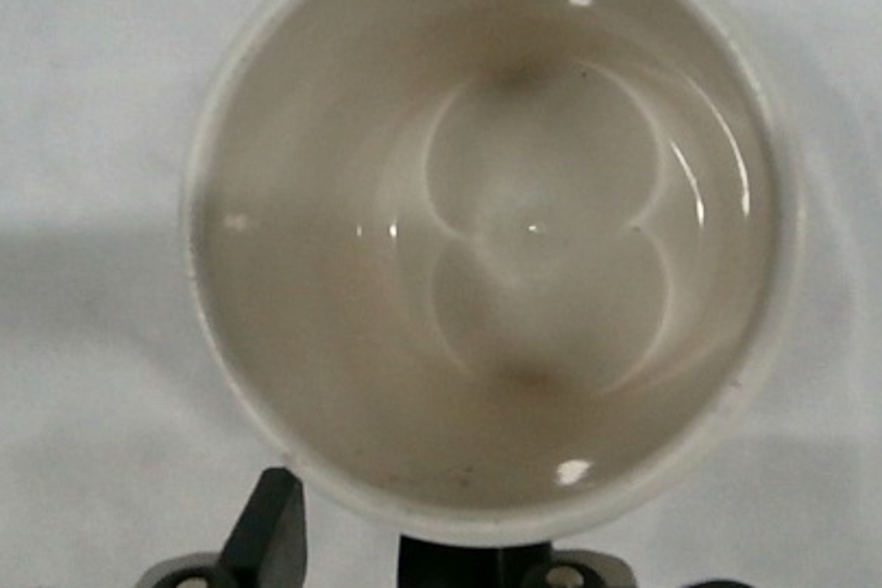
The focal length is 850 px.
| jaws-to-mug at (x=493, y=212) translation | 1 inch to the right; 2 inches up; 1 inch forward. |
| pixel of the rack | No rack in view. |
